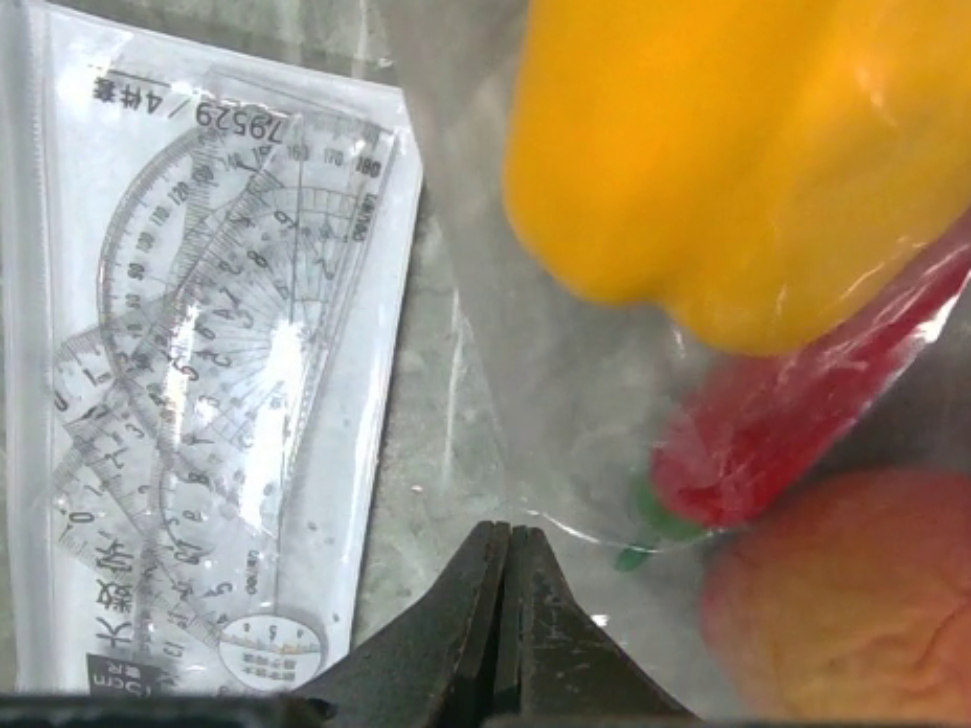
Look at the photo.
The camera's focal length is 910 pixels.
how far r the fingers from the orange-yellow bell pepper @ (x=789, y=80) 3.2 in
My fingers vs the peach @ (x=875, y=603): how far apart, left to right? right by 2.5 in
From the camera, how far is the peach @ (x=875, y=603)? 6.2 in
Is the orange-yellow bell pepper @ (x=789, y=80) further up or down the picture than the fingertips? up
